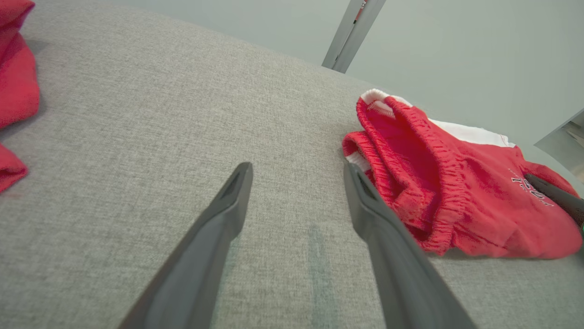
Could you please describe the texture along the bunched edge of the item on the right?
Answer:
Ribbed and gathered
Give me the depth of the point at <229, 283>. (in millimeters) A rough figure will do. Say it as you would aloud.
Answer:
One hundred four millimetres
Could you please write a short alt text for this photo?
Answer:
Two dark gripper fingers reach over a grey surface with crumpled red fabric on either side.
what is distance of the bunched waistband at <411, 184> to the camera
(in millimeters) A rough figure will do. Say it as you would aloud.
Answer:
One hundred thirty-eight millimetres
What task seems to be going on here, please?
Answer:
Handling or folding clothing
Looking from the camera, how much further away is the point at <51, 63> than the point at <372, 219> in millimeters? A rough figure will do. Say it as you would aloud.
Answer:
Seventy millimetres
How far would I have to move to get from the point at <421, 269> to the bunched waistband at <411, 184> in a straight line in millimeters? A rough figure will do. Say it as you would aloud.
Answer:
Eighty-eight millimetres
